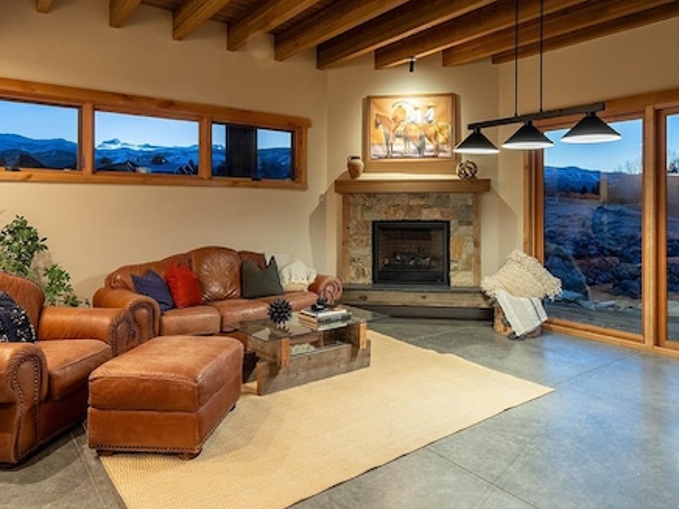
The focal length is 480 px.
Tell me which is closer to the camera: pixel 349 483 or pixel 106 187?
pixel 349 483

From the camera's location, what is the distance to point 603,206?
5.17 metres

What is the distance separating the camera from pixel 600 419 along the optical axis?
10.1 feet

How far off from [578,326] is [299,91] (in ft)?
14.0

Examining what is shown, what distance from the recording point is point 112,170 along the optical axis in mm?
4835

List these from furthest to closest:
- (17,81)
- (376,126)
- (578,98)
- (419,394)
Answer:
(376,126), (578,98), (17,81), (419,394)

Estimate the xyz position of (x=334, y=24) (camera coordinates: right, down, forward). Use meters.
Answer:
(-0.05, -2.29, 4.73)

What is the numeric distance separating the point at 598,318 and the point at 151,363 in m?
4.67

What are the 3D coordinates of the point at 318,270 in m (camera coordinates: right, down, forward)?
(-0.27, 0.19, 6.21)

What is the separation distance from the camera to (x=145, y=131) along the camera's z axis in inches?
197

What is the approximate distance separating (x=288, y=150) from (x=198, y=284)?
7.18 ft

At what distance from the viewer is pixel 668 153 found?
4.57m

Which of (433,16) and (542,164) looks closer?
(433,16)

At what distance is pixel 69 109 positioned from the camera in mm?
4609

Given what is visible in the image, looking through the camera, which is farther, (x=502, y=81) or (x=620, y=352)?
(x=502, y=81)

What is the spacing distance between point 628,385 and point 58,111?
548 centimetres

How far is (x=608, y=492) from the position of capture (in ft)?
7.45

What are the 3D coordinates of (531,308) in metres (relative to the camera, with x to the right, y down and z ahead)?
(2.03, 0.57, 5.06)

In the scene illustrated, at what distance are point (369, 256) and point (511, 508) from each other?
4.21m

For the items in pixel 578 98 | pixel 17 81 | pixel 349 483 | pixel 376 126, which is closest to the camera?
pixel 349 483

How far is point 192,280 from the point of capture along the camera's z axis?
4.60 meters

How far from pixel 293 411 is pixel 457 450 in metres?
1.08

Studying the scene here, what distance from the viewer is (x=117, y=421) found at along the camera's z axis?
2561mm
